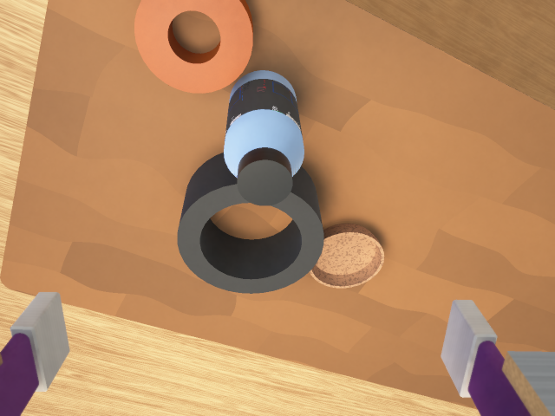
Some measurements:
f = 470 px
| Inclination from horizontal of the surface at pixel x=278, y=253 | 90° |
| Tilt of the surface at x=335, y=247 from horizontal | 0° |
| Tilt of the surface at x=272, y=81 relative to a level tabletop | 90° |
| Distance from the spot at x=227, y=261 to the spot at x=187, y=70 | 6.1 in |
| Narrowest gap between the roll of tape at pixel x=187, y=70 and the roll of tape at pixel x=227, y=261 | 2.2 in |
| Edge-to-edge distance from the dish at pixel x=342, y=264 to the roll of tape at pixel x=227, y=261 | 0.3 in |
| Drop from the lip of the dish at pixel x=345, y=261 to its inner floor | 0.5 in |
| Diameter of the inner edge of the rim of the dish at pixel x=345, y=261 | 2.4 in |
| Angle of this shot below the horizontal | 53° |
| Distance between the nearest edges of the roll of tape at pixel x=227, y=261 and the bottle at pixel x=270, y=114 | 0.5 in |
